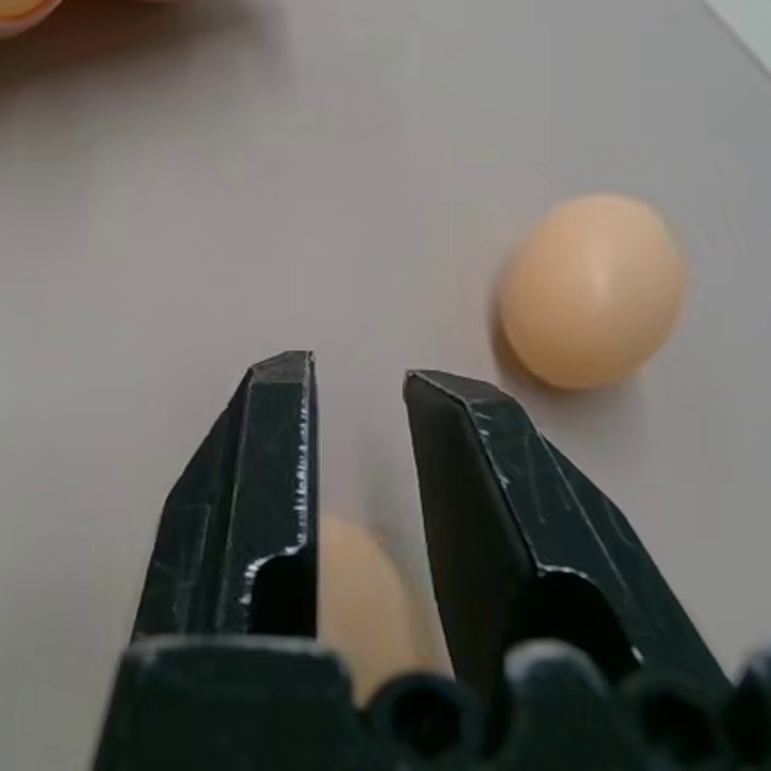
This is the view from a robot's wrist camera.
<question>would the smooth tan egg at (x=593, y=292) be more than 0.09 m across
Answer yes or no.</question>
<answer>No.</answer>
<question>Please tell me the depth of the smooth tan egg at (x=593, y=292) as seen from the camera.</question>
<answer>14.6 cm.</answer>
